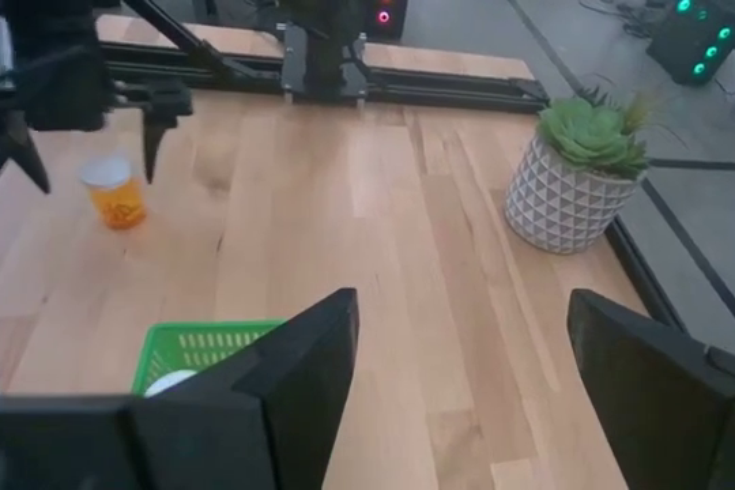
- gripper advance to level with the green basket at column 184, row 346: 7.9 in
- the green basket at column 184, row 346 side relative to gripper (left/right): left
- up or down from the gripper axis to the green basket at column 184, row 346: down
